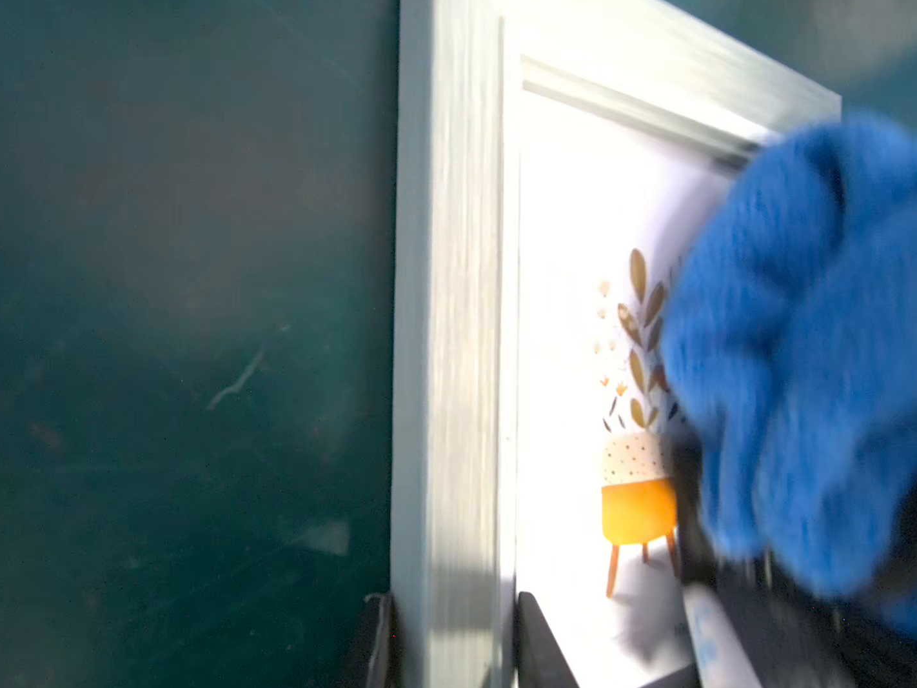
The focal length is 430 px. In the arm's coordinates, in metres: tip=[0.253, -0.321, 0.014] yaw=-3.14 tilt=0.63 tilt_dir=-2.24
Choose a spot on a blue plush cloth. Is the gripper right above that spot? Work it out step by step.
Blue plush cloth: pixel (859, 337)
Where the gripper would land: (453, 583)
Gap right in the image ≈ 0.072 m
Gap up in the image ≈ 0.050 m
Image right, in the arm's axes = (cos(yaw), sin(yaw)) = (cos(-3.14), sin(-3.14)) = (-1.000, -0.002)
Image up, in the arm's axes = (-sin(yaw), cos(yaw)) = (0.002, -1.000)
Move = gap right × image right + gap up × image up = 0.072 × (-1.000, -0.002) + 0.050 × (0.002, -1.000) = (-0.072, -0.050) m
New position = tip + move = (0.253, -0.321) + (-0.072, -0.050) = (0.181, -0.371) m
Length of the move = √((-0.072)² + (-0.050)²) = 0.088 m
Lined up (within 0.02 m)? 0.088 ≥ 0.02, so no
